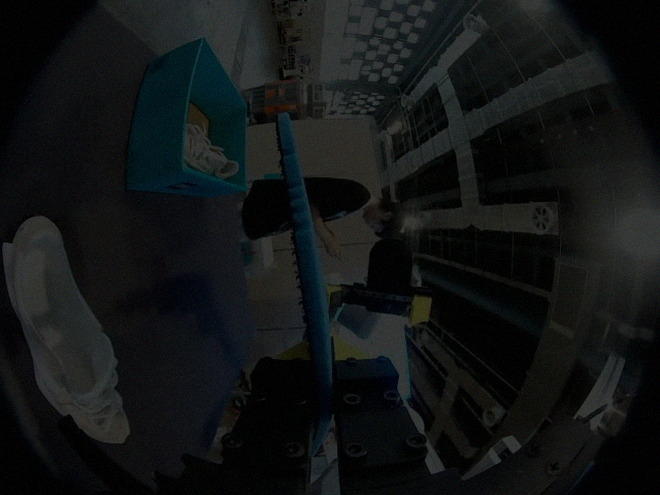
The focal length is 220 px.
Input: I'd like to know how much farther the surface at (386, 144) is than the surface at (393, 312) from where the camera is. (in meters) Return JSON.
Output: {"answer_m": 6.84}
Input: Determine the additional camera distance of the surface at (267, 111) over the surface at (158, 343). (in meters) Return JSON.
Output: {"answer_m": 3.02}
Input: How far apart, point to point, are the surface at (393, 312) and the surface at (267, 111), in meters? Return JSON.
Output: {"answer_m": 4.25}
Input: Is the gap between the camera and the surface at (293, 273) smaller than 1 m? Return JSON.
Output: {"answer": false}
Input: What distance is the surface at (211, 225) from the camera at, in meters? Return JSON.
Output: {"answer_m": 0.64}
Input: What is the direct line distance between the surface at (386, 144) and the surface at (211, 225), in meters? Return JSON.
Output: {"answer_m": 7.97}
